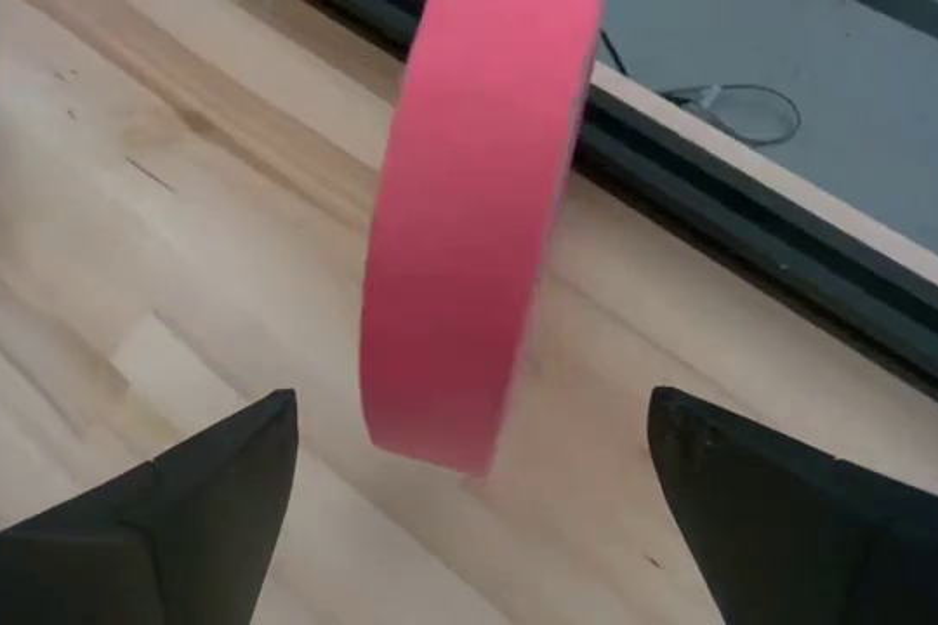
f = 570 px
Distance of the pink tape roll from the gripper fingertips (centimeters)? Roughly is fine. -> 4
